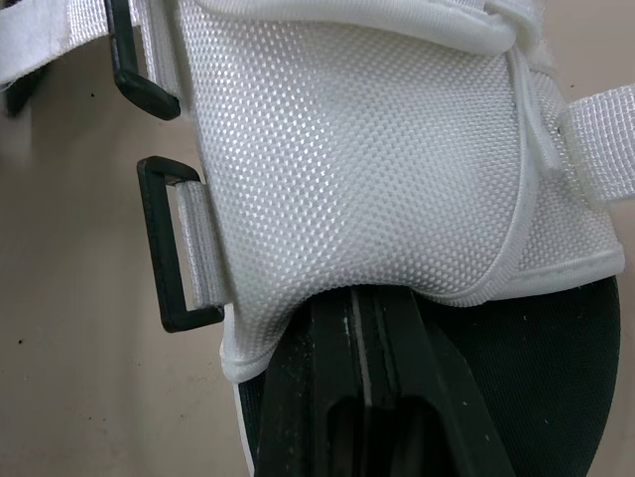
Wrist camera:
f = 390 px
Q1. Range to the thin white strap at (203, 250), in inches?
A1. 2.8 inches

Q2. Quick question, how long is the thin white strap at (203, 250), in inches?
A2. 0.9 inches

